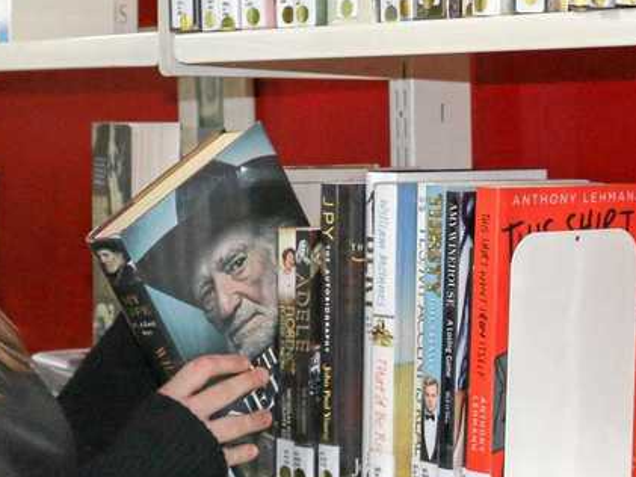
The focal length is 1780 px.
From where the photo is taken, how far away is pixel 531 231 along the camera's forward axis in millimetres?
1450

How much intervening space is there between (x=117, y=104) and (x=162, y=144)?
1.32 ft

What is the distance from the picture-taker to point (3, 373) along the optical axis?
1.66 m

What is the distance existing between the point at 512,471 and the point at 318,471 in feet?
0.66

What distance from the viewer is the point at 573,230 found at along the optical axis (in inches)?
58.3

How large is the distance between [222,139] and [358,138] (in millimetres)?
495

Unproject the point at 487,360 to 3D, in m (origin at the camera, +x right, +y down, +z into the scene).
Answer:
(0.13, 0.10, 1.45)

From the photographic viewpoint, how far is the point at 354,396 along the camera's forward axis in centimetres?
156

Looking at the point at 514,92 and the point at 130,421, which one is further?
the point at 514,92

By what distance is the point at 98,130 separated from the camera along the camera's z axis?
6.70 feet

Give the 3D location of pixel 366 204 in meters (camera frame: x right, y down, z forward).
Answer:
(0.04, -0.03, 1.54)

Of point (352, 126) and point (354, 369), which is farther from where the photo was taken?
point (352, 126)

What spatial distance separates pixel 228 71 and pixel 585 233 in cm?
39

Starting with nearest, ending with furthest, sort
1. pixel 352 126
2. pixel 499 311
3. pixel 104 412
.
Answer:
pixel 499 311, pixel 104 412, pixel 352 126

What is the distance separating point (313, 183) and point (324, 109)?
0.49 metres

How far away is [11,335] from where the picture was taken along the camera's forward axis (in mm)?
1730

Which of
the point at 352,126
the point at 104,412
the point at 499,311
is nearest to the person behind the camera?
the point at 499,311

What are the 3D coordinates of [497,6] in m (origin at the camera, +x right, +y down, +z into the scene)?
(0.14, -0.18, 1.41)

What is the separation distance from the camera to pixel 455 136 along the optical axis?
1.87 m

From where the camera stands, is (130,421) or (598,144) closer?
(130,421)

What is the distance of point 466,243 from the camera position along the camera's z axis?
146 centimetres

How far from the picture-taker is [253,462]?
5.28ft

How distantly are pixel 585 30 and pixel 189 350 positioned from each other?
475 millimetres
